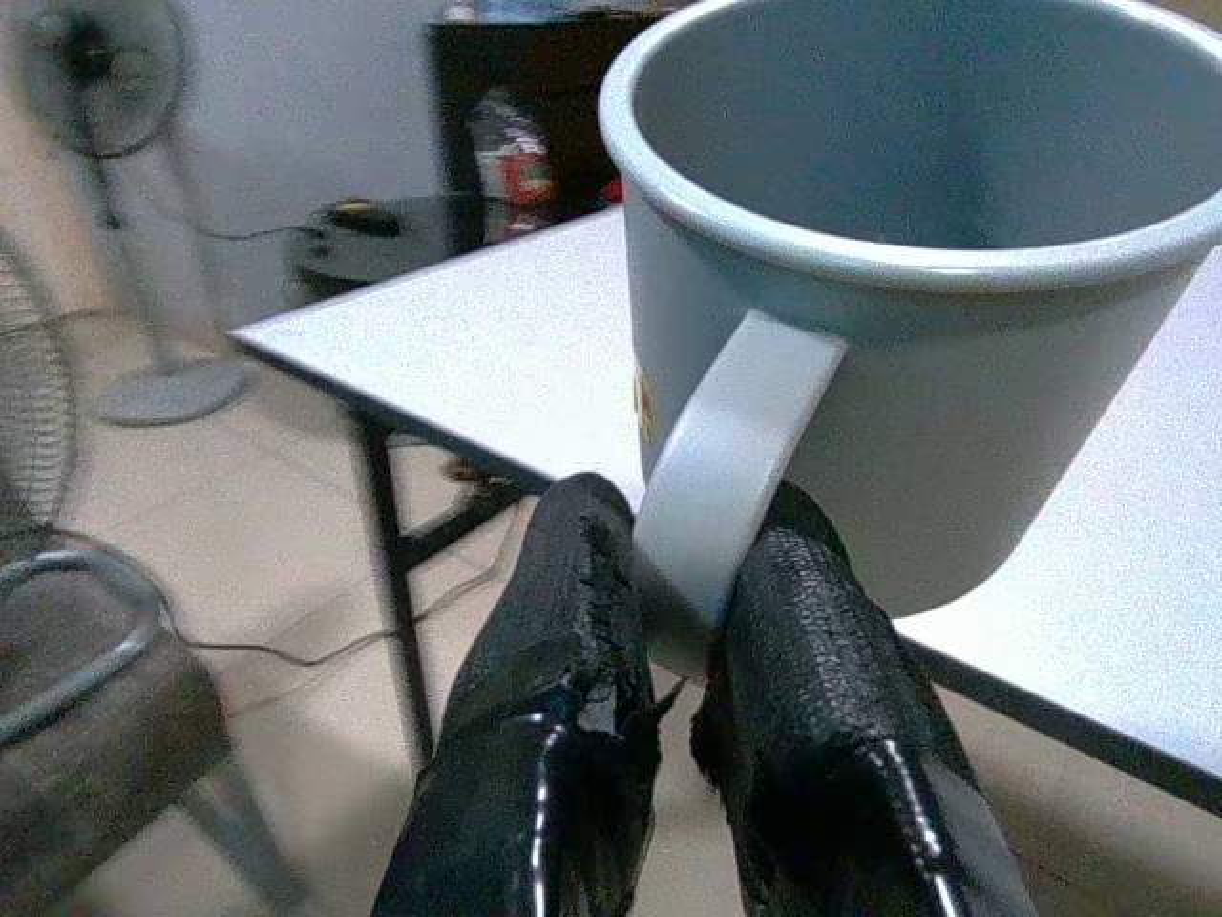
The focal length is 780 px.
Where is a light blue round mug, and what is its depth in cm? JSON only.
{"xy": [919, 220], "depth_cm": 14.4}
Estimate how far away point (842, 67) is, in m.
0.128
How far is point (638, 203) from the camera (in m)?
0.094
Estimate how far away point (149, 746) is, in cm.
59.9
